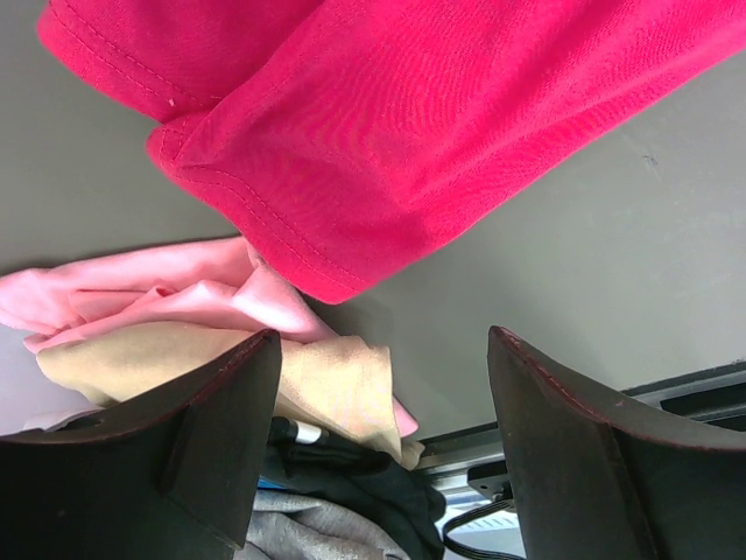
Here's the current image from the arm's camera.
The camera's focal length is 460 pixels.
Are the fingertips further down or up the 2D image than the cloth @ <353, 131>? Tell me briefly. In the 2D image, the fingertips appear further down.
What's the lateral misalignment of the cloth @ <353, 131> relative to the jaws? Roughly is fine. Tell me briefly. Approximately 10 mm left.
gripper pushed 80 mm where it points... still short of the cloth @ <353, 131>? No.
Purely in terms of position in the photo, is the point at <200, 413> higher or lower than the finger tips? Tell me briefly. The point at <200, 413> is lower in the photo.
